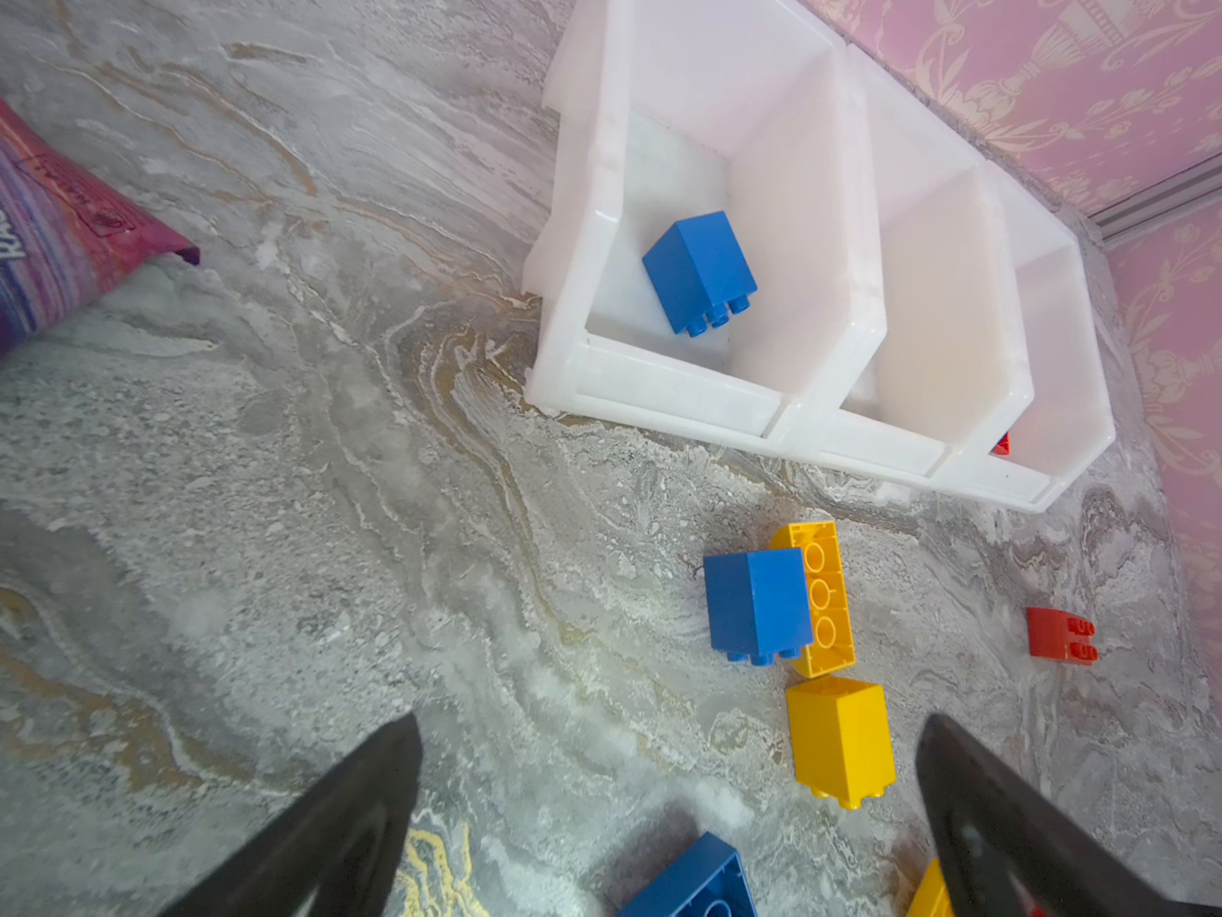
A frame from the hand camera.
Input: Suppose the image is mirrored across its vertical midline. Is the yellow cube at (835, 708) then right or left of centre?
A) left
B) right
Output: A)
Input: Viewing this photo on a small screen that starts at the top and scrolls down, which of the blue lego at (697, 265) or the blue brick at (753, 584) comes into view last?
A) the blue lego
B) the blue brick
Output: B)
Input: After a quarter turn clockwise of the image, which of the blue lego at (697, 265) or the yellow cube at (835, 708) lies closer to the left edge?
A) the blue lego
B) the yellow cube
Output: B)
